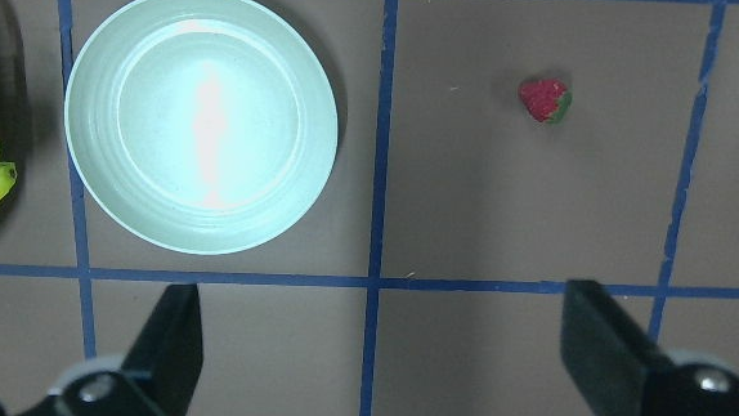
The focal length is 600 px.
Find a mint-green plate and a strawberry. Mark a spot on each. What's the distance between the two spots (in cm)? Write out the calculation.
Mint-green plate: pixel (200, 107), depth ≈ 45.1 cm
Strawberry: pixel (546, 97), depth ≈ 42.9 cm
Gap in the image plane ≈ 25.2 cm
Depth gap = 45.1 - 42.9 = 2.2 cm
Total distance = √(gap in the image plane² + depth gap²) = √(25.2² + 2.2²) = 25.3 cm
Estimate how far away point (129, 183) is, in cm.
46.0
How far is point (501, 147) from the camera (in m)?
0.47
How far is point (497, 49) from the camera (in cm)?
44.6
